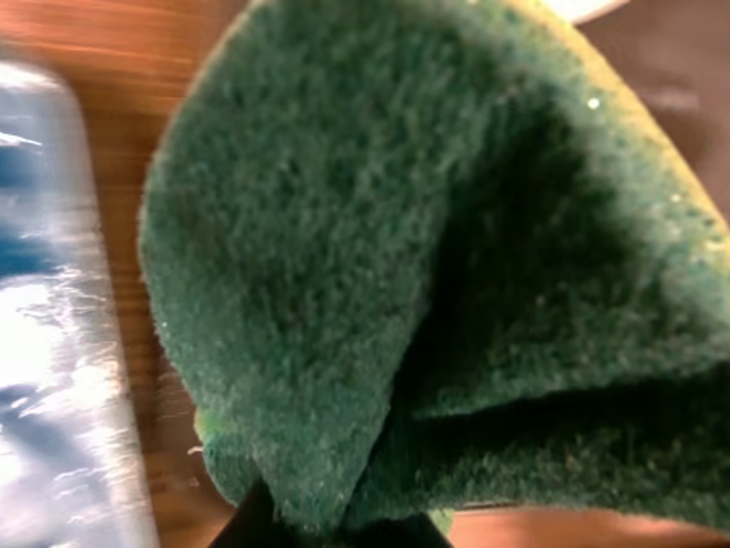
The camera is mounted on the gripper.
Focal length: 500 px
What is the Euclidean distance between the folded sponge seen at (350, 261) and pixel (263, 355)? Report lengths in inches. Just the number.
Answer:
0.7
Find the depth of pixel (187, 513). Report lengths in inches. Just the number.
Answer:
9.3
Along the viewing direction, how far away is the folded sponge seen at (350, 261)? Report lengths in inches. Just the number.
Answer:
2.3
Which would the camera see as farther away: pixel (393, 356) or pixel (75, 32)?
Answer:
pixel (75, 32)
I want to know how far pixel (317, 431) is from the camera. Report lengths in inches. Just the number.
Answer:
2.4
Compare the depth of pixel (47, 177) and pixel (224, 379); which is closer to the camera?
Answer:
pixel (224, 379)
